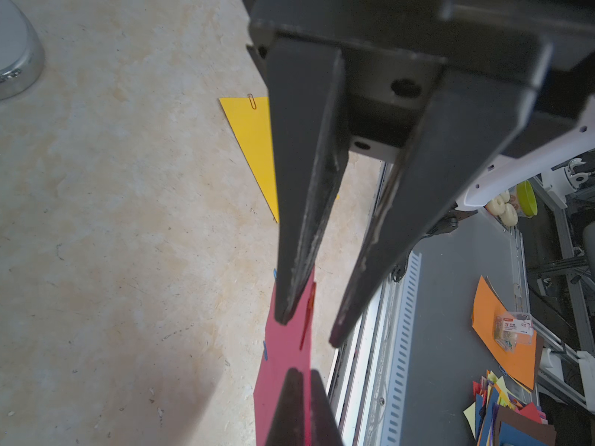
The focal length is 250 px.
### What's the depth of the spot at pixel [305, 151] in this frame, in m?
Approx. 0.063 m

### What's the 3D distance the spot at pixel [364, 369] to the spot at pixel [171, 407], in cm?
Approx. 26.9 cm

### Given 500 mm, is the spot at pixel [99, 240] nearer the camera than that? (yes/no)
Yes

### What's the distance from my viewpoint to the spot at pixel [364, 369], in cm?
Approx. 37.6 cm

